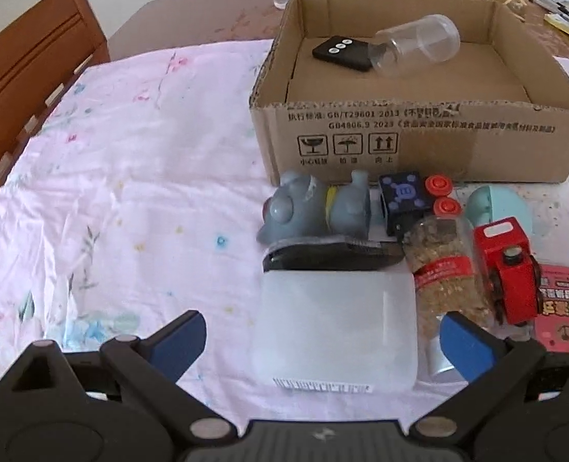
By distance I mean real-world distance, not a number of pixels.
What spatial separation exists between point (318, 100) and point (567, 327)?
27.7cm

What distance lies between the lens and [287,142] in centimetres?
25.8

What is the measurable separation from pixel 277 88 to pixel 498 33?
0.29 meters

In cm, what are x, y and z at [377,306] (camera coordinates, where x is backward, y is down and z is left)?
(-18.7, 3.8, -4.6)

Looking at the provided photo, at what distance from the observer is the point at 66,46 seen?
1.715 ft

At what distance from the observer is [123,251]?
0.28 meters

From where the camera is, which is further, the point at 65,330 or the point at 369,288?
the point at 65,330

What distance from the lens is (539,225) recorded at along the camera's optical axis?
0.24 meters

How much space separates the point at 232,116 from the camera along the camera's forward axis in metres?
0.36

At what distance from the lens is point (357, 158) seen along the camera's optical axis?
0.26 meters

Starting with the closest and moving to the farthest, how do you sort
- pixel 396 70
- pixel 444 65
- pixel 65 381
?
pixel 65 381 → pixel 396 70 → pixel 444 65

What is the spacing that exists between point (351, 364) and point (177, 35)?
535mm

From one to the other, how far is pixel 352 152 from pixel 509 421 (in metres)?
0.22

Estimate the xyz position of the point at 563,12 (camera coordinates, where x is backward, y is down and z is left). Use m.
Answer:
(-0.466, -0.396, -0.488)

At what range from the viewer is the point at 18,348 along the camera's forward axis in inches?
9.30

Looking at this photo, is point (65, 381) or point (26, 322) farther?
point (26, 322)

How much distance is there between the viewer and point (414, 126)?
23.5cm

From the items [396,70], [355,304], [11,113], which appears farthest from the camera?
[11,113]

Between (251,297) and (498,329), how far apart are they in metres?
0.16

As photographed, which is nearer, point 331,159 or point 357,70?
point 331,159

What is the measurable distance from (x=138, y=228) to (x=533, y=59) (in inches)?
15.23

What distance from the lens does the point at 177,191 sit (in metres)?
0.31

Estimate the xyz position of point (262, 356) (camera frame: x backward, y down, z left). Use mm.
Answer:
(-183, 62, 12)
